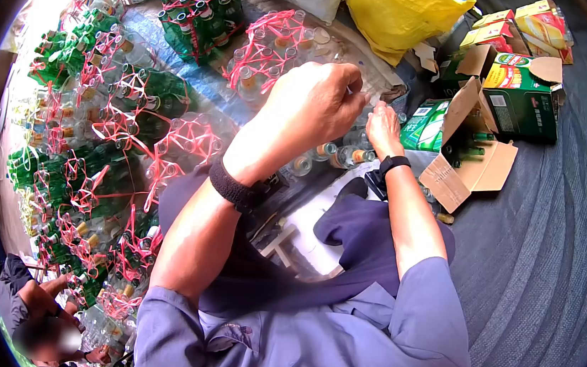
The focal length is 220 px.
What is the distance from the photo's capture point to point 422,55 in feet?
2.21

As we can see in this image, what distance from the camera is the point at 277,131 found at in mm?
179

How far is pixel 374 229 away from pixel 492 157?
59.1 centimetres

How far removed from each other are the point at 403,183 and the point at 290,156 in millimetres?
253

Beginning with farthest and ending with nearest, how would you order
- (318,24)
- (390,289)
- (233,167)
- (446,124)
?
1. (318,24)
2. (446,124)
3. (390,289)
4. (233,167)

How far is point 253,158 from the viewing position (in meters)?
0.18

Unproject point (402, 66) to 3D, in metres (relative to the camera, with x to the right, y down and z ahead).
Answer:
(0.423, -0.466, 0.696)

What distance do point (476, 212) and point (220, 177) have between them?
2.520 feet

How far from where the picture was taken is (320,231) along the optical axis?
70.7 centimetres

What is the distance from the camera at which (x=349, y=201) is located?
69.7 centimetres

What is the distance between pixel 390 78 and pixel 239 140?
0.73m

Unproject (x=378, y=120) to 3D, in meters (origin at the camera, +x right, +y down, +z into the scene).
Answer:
(0.174, -0.132, 0.417)

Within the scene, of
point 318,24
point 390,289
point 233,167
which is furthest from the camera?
point 318,24

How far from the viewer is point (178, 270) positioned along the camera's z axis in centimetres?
20.3

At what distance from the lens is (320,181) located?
29.22 inches

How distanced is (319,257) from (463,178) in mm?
587

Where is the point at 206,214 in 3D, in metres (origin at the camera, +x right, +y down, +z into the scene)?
(-0.083, 0.029, 0.197)

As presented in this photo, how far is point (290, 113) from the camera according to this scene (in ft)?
0.58

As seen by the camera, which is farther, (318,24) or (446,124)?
(318,24)

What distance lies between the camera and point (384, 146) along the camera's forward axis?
391 mm

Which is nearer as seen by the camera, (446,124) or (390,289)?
(390,289)

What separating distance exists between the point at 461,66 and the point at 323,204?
76.1cm

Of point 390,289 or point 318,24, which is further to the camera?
point 318,24
